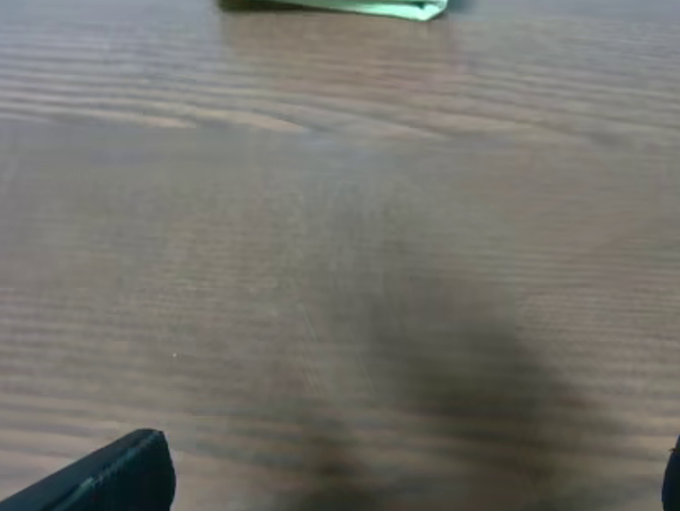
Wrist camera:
Operator: How far is the spot at pixel <45, 200> from me, looking through this camera?
Robot: 27.7cm.
Operator: Work out how far the spot at pixel <57, 7> is from the camera's viewpoint.
Robot: 38.0cm.
Operator: Okay, how far behind the spot at pixel <115, 137> does the spot at pixel <44, 15> sit?
Robot: 7.2cm.
